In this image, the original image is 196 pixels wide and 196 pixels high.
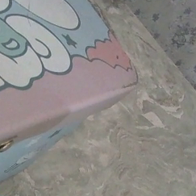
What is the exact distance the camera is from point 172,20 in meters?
0.572

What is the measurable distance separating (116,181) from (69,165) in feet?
0.136

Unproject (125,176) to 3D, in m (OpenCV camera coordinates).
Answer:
(0.019, 0.056, 0.222)

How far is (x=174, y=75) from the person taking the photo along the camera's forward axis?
0.486 metres

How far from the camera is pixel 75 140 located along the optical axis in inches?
8.06

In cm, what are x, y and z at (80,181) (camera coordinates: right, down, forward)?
(-1.1, 5.0, 18.3)

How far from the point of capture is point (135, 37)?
0.454 m

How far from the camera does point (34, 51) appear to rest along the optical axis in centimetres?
7.3

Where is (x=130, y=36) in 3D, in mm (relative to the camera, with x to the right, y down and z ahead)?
(44, -81, 440)

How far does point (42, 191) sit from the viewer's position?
0.157m

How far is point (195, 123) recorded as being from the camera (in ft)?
1.376

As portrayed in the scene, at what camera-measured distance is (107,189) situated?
198 millimetres

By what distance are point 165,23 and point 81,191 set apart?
45.7cm

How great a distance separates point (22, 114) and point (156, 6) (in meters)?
0.552

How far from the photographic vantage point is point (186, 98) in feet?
1.507

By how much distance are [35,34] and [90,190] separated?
12.8 cm

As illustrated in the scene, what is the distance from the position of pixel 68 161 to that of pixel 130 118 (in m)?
0.111

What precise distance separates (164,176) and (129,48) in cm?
19.1
